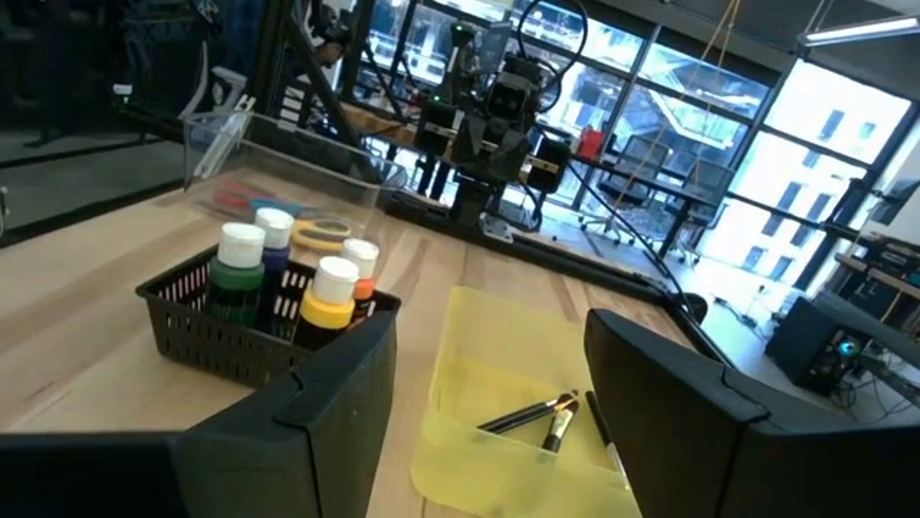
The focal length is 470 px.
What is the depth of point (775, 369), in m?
3.121
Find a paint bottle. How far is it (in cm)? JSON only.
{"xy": [237, 268], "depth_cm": 30.0}
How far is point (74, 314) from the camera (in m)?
0.326
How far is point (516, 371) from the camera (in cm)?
44.4
